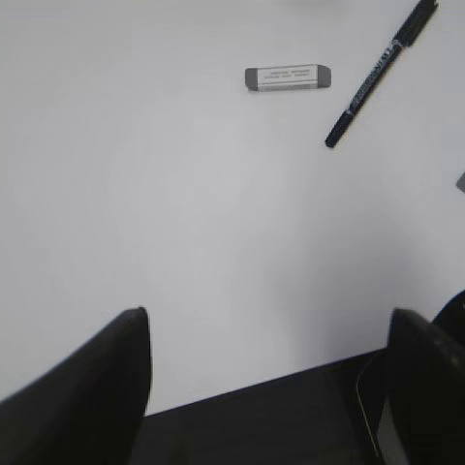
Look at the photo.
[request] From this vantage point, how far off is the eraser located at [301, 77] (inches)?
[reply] 14 in
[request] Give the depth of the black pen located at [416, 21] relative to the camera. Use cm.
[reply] 36 cm
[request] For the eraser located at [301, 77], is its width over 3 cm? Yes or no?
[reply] No
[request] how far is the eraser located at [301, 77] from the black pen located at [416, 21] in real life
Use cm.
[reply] 9 cm
